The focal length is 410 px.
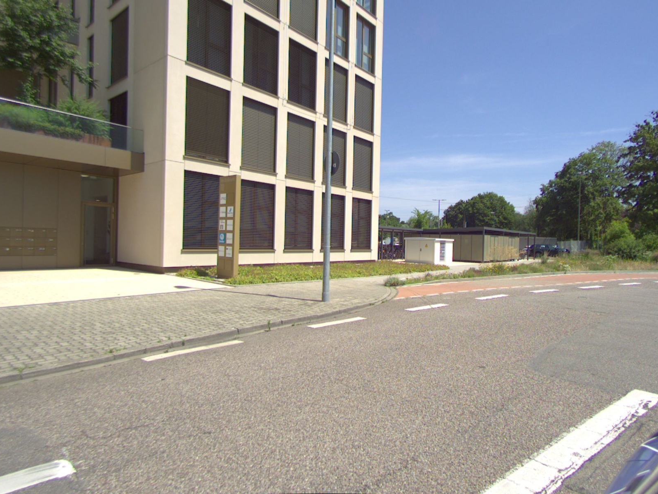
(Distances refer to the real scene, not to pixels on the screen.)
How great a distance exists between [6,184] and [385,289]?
14117 mm

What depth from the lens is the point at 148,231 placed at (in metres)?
15.9

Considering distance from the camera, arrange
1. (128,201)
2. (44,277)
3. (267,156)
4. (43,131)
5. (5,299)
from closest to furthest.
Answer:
(5,299)
(44,277)
(43,131)
(128,201)
(267,156)

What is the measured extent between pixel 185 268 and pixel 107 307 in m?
6.49

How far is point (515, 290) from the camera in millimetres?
13037

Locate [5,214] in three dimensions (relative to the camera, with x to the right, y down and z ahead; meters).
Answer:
(-11.78, -1.15, 14.77)

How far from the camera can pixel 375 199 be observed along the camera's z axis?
25666 mm

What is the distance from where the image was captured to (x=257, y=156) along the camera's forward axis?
18584 mm

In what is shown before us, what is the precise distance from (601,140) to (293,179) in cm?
6395

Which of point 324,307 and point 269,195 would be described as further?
point 269,195

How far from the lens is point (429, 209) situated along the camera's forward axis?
5874cm

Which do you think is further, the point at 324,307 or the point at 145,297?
the point at 145,297

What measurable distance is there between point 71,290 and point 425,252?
2333cm

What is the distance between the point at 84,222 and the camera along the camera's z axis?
2030 centimetres

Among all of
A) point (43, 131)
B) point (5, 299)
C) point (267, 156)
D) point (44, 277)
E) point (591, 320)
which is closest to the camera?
point (591, 320)

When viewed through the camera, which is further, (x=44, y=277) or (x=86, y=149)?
(x=86, y=149)

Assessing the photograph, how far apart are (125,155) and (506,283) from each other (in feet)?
49.9

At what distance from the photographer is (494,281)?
52.2 ft

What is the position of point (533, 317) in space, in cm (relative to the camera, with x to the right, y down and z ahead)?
(423, 139, 849)

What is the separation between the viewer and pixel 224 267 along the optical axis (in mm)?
14359

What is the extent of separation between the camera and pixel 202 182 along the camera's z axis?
54.2 ft

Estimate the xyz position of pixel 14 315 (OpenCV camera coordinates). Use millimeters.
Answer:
(-5638, 1186, 7289)

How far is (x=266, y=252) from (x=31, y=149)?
9495 mm
